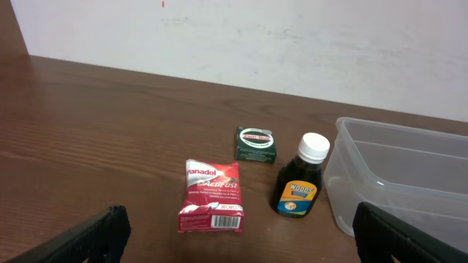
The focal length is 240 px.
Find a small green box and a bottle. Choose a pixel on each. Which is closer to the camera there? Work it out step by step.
Small green box: at (256, 148), depth ≈ 36.8 cm
Bottle: at (297, 187), depth ≈ 26.6 cm
Compare the depths: 26.6 < 36.8
Answer: bottle
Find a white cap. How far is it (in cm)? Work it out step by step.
Pixel: (314, 145)
Edges: (299, 143), (327, 153)
Span in the image = sqrt((327 - 299)^2 + (153 - 143)^2) = 30 px
True span ≈ 2.9 cm
Distance = focal length * true span / span in the image = 240 * 2.9 / 30 = 23.2 cm
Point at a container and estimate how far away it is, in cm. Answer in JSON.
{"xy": [397, 167], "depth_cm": 36.2}
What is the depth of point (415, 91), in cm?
59.0
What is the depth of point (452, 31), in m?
0.51
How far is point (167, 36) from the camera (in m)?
0.55
